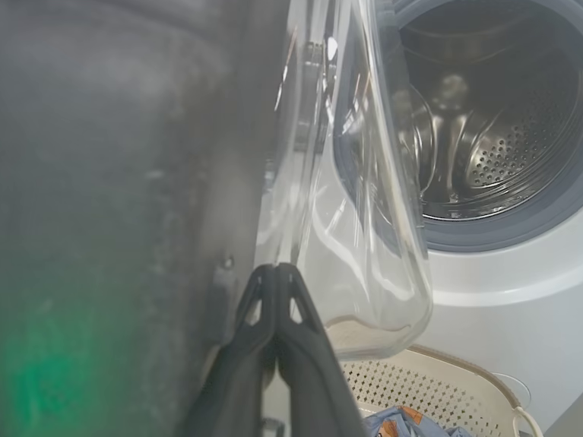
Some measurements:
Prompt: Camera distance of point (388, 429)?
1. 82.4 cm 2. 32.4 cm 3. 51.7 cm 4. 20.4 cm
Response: 3. 51.7 cm

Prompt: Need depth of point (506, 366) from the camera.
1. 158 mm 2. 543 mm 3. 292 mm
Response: 2. 543 mm

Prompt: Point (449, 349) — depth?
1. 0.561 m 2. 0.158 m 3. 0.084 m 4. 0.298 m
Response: 1. 0.561 m

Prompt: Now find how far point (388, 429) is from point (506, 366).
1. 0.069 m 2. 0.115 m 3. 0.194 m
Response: 3. 0.194 m

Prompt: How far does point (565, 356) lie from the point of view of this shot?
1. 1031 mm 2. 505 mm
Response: 2. 505 mm

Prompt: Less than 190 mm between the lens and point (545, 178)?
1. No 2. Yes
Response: 1. No

